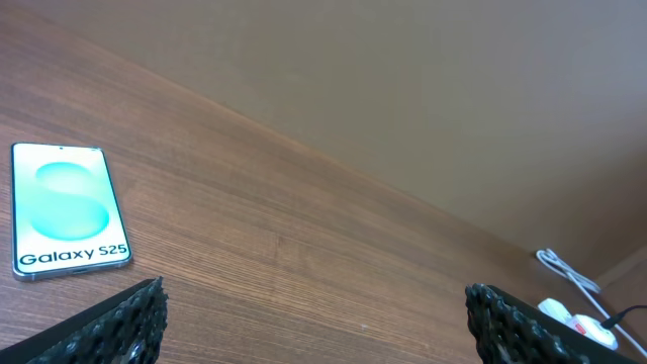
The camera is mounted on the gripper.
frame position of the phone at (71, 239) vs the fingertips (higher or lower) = Higher.
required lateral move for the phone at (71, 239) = Left.
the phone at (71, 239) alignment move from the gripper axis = Left 19.4 cm, down 7.6 cm.
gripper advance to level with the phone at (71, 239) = 13.3 cm.
